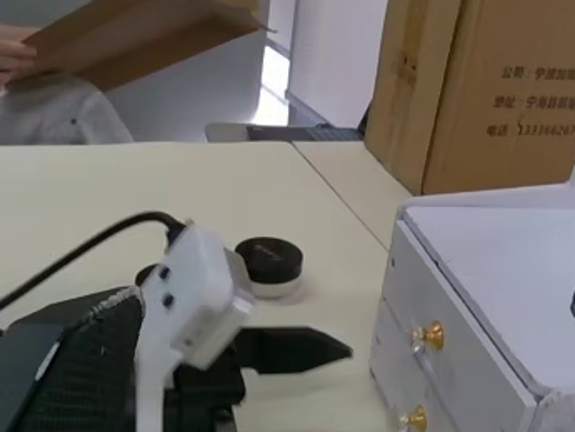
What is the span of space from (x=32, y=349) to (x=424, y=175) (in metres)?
0.61

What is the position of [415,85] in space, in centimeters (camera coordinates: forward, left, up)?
(67.2, -13.2, 13.2)

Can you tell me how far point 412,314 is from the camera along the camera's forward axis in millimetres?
329

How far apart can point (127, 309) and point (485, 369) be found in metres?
0.20

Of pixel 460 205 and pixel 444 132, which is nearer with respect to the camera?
pixel 460 205

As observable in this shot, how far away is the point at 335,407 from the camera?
0.37 meters

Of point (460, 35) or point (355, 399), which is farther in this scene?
point (460, 35)

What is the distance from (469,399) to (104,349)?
0.715 feet

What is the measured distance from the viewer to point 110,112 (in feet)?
3.47

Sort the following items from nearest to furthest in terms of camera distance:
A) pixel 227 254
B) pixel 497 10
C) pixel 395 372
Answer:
pixel 227 254 → pixel 395 372 → pixel 497 10

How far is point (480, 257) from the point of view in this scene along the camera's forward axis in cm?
31.0

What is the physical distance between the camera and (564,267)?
306 mm

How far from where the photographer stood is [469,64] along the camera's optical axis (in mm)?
611

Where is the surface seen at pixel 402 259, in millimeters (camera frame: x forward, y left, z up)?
(344, -61, -23)

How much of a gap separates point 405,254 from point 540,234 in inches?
2.80

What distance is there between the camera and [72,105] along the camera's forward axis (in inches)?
39.93

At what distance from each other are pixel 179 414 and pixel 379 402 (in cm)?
14.4

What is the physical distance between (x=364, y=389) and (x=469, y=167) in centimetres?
34.7

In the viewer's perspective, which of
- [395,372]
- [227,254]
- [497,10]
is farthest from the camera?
[497,10]

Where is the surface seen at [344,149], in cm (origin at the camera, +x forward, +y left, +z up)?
(78.3, -6.9, 7.9)

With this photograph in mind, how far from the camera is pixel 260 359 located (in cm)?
35.7

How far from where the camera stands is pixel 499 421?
0.24 meters

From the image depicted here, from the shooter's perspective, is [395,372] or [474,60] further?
[474,60]
